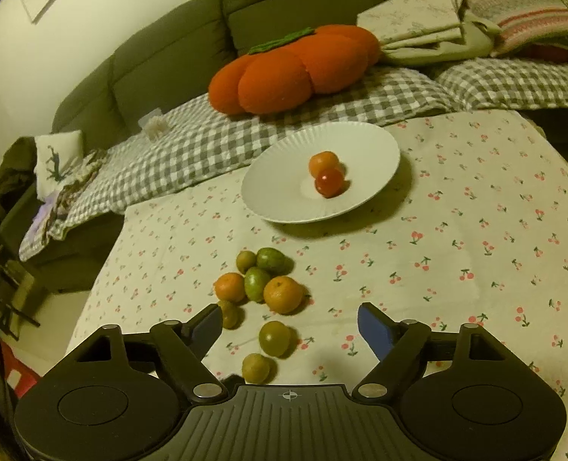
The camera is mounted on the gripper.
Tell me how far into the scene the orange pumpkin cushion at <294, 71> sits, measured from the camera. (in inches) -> 15.8
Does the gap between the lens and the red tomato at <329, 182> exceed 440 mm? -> no
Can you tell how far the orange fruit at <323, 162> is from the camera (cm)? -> 35.4
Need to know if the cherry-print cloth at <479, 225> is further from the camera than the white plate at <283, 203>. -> no
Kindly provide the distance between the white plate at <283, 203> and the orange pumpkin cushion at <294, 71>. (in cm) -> 22.8
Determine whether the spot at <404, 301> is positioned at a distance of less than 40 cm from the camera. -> yes
